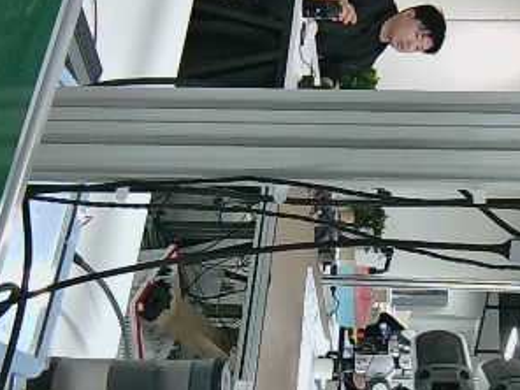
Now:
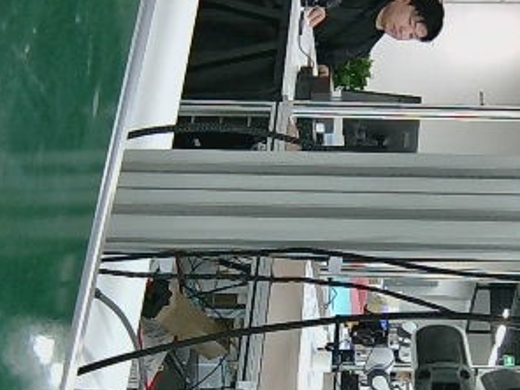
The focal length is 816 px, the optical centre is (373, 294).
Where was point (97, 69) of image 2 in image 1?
out of view
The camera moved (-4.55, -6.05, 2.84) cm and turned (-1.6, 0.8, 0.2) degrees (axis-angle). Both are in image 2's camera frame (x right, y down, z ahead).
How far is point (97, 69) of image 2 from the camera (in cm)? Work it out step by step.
Match in image 1: out of view, so can't triangulate
Depth by eye ≈ 32.5 cm
